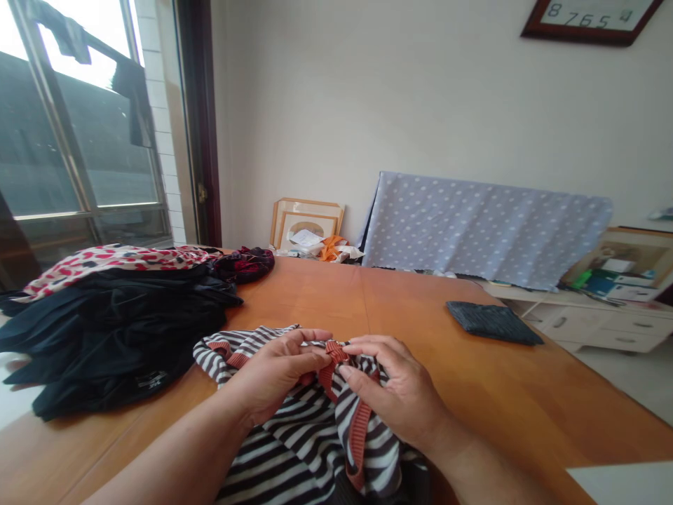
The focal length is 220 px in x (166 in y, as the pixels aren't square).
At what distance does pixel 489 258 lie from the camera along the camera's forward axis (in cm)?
147.4

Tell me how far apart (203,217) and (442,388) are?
59.19 inches

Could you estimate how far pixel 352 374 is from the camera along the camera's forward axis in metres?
0.24

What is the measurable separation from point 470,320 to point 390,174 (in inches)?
40.77

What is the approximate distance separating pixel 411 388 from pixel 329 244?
1211mm

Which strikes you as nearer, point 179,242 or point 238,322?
point 238,322

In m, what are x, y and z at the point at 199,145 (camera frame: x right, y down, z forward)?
(-0.710, -0.732, 1.151)

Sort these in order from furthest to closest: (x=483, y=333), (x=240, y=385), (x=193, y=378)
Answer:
1. (x=483, y=333)
2. (x=193, y=378)
3. (x=240, y=385)

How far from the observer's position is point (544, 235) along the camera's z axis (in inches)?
55.60

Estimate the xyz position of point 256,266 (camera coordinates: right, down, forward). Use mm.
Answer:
(-248, 60, 678)

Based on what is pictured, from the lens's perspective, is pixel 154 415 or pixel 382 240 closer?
pixel 154 415

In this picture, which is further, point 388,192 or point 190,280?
point 388,192

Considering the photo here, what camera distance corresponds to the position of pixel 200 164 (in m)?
1.19

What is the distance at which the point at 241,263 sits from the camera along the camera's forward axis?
0.64 m

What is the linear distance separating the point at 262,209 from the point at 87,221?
74.68 inches

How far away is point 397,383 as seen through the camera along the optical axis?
0.767 feet

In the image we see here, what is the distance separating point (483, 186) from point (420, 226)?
0.40m

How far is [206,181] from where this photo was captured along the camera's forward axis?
4.105ft

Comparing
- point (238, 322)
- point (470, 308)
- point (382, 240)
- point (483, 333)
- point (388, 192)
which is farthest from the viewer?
point (382, 240)

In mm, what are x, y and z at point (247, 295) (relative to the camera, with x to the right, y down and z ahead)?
(-230, 147, 558)

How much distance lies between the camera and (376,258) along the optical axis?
1449mm

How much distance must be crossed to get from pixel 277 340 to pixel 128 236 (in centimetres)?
185.2

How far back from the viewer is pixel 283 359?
23.9cm
